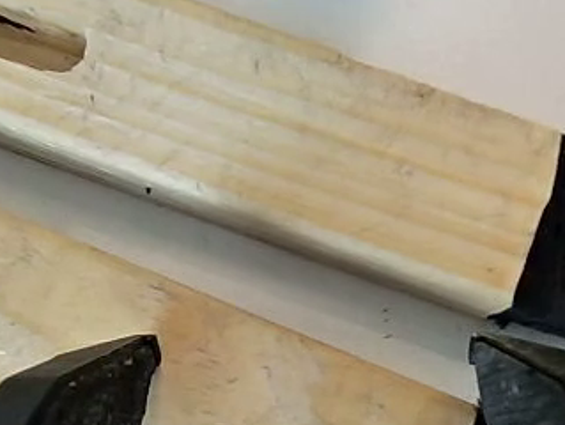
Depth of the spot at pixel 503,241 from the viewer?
0.104 metres.
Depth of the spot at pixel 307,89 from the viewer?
0.115 metres.
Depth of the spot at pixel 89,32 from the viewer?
0.120 metres.
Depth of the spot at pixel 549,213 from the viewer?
0.106 metres.
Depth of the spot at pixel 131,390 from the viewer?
0.086 metres.
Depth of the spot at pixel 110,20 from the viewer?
0.120 metres.
